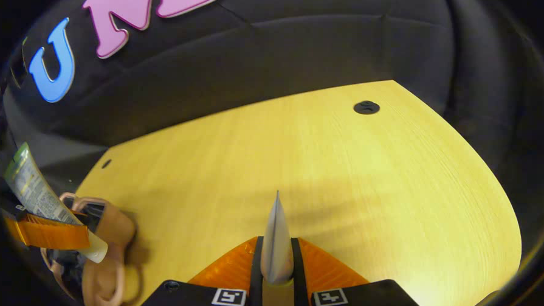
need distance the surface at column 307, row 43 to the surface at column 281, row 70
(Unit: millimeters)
93
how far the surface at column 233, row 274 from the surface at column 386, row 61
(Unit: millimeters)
521
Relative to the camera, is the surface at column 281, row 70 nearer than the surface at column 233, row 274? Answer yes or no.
no
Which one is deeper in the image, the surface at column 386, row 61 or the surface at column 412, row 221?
surface at column 386, row 61
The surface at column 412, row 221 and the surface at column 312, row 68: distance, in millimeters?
387
